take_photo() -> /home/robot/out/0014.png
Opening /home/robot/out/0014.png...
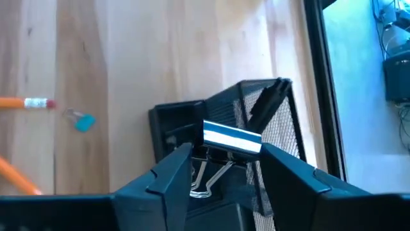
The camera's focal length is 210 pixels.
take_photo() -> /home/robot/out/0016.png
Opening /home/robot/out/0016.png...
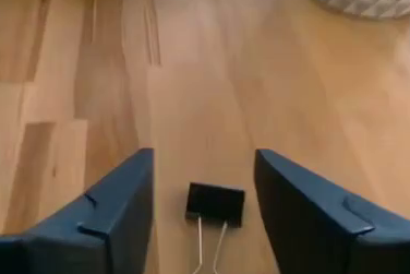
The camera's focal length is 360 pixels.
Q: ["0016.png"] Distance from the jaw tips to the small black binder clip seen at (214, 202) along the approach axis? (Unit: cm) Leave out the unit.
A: 7.3
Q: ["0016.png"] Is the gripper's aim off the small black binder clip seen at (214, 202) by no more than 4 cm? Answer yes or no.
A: no
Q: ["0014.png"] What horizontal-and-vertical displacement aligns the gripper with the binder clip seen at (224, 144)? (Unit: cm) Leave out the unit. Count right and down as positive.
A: -0.4, -1.1
